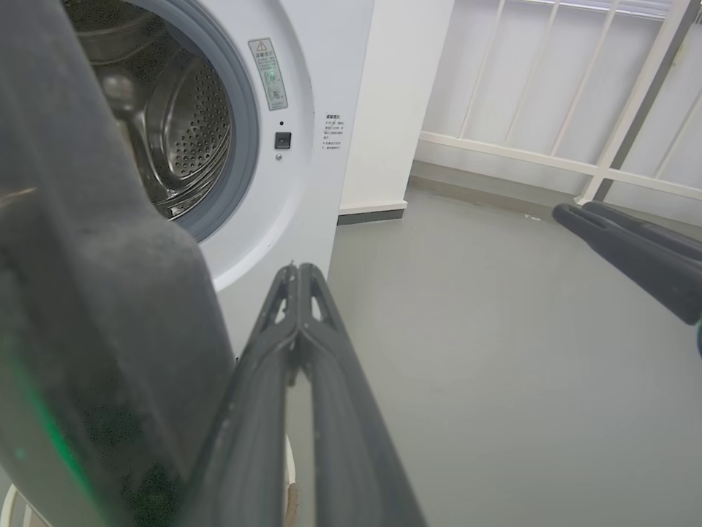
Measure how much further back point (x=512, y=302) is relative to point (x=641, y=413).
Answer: 10.6 inches
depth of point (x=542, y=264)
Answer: 53.2 inches
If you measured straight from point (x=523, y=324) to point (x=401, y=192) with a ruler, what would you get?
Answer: 25.2 inches
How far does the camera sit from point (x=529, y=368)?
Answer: 35.5 inches
